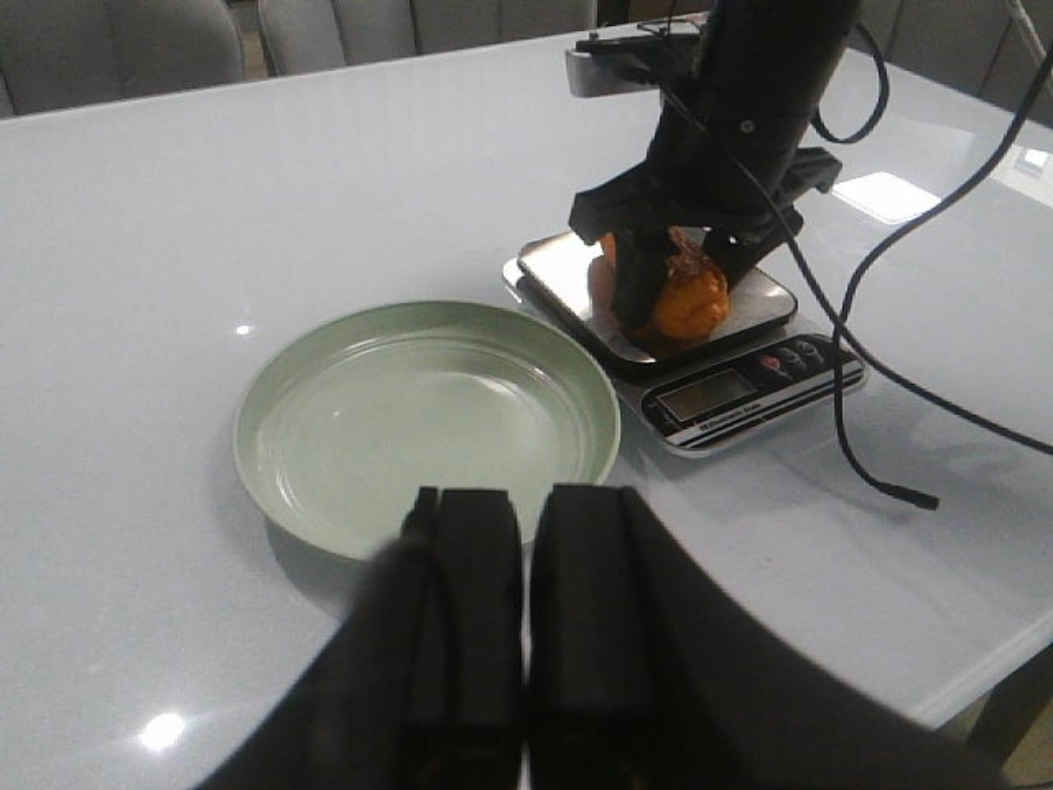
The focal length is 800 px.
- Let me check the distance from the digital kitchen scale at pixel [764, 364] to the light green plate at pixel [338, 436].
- about 24.3 centimeters
